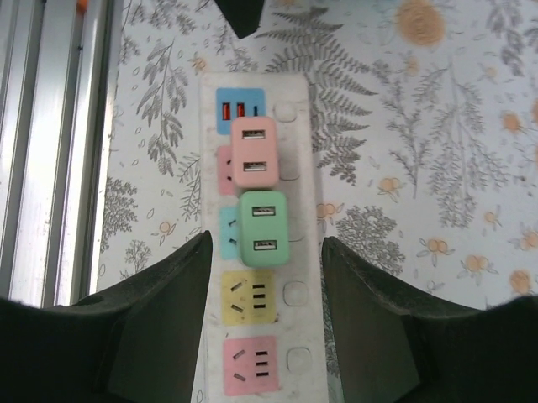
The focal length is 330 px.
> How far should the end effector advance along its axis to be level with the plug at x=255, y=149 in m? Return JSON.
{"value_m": 0.055}
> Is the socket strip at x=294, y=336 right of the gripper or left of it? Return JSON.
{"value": "right"}
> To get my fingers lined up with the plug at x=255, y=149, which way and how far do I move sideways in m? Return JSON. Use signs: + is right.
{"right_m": -0.007}
